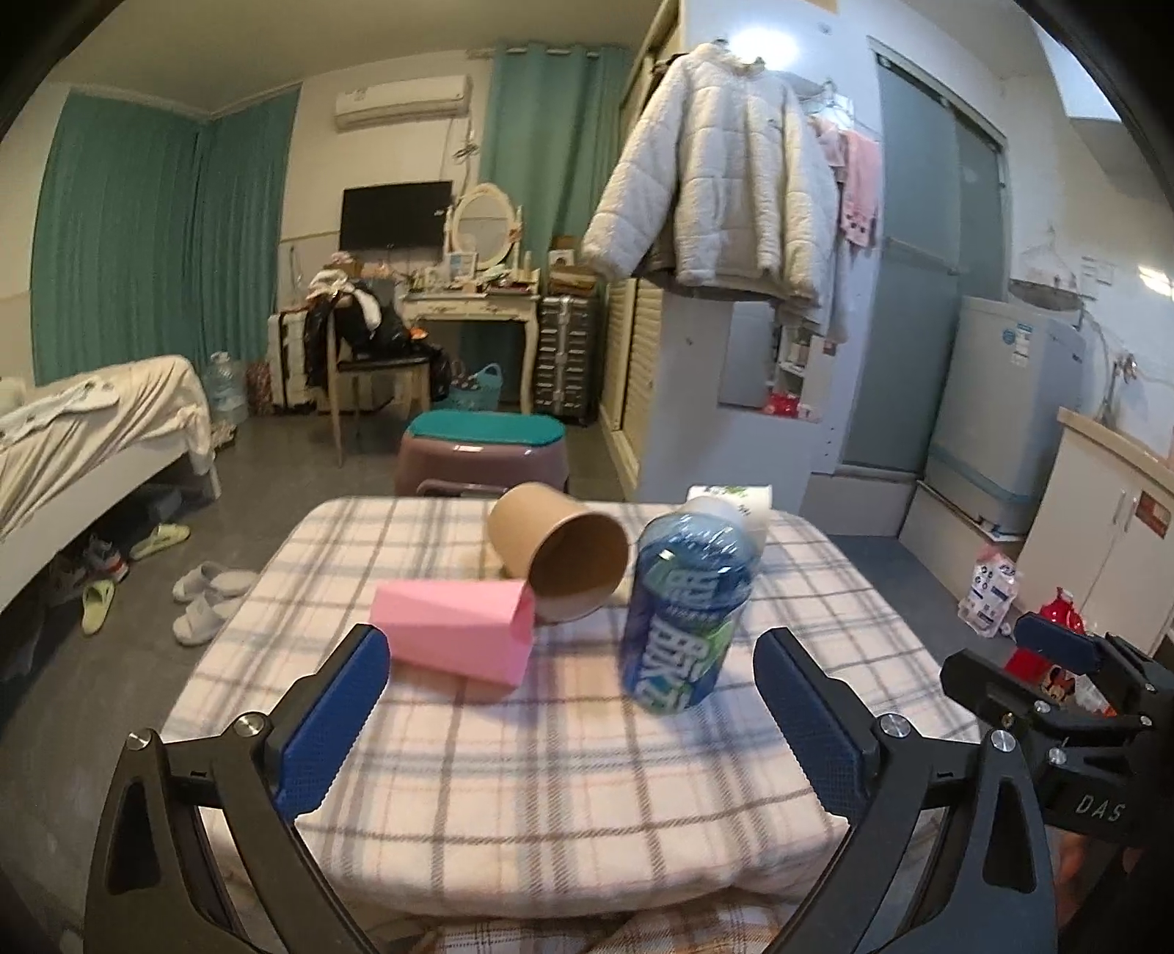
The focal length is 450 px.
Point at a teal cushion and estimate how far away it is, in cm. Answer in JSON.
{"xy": [486, 427], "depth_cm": 88.1}
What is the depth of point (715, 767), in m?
0.219
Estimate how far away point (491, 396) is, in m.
2.043
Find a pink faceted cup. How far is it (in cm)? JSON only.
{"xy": [456, 641], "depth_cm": 24.7}
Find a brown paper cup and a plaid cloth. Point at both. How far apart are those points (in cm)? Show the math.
Brown paper cup: at (560, 552), depth ≈ 39.1 cm
Plaid cloth: at (558, 764), depth ≈ 22.0 cm
Gap across the image ≈ 10.1 cm
Depth gap = 39.1 − 22.0 = 17.1 cm
Distance = √(gap across the image² + depth gap²) = √(10.1² + 17.1²) = 19.9 cm
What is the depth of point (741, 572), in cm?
22.4
